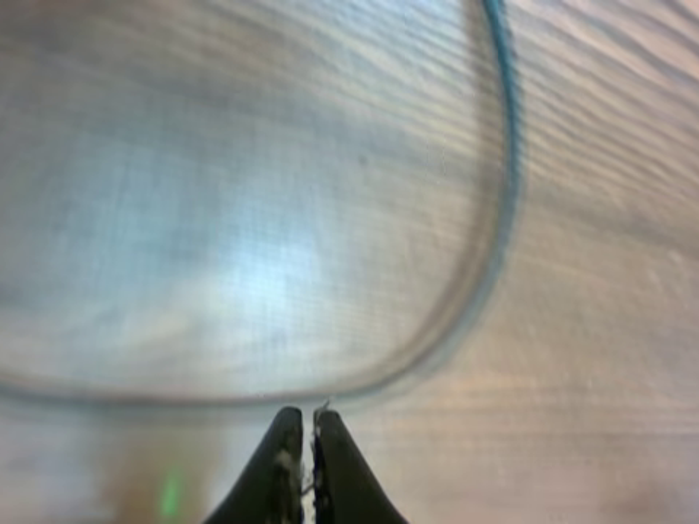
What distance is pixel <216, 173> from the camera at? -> 14.0 centimeters
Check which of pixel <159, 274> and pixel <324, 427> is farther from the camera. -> Pixel <159, 274>
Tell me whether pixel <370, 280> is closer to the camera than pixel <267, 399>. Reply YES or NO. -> YES
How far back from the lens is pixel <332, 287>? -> 17.6 centimeters
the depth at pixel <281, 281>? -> 17.0 centimeters
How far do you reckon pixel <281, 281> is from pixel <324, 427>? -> 9.4 centimeters
